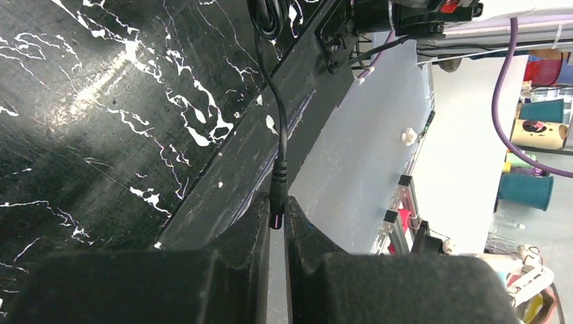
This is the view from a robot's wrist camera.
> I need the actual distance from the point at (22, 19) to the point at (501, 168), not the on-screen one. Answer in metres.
2.848
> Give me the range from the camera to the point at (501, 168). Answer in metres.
2.290
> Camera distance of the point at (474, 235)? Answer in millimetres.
2161
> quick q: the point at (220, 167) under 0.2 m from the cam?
no
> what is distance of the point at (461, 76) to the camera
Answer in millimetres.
2751
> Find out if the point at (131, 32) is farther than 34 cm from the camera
no
